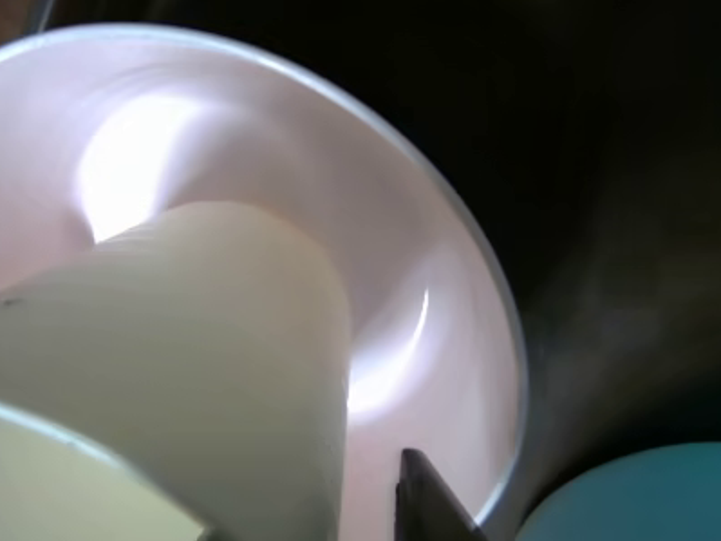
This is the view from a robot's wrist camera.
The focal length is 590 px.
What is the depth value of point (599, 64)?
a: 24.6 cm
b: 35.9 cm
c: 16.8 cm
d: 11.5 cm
d
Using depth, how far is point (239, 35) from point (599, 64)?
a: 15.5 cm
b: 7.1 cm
b
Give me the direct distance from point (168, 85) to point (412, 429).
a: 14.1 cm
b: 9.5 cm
b
